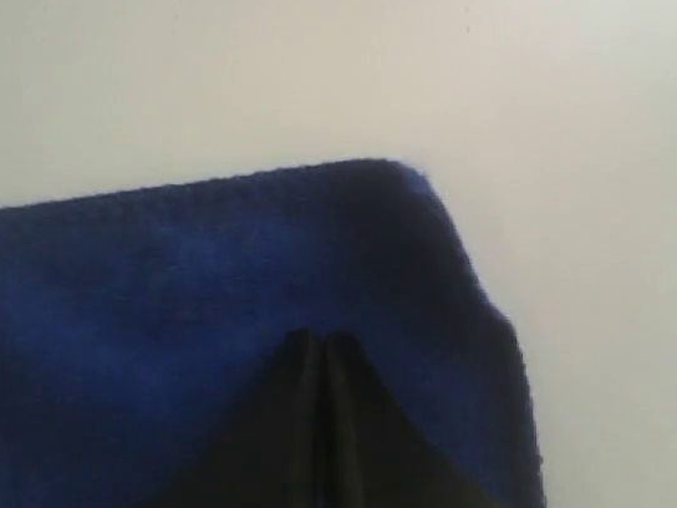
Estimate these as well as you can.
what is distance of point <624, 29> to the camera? The distance from the camera to point <624, 29> is 13.6 cm.
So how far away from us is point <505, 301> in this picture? The camera depth at point <505, 301> is 12.8 cm.
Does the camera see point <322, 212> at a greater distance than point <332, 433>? yes
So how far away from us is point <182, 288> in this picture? The estimated depth of point <182, 288> from the camera is 11.9 cm.
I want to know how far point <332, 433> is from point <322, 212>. Point <332, 433> and point <322, 212> sit about 4.5 cm from each other.
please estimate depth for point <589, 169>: The camera depth at point <589, 169> is 13.2 cm.
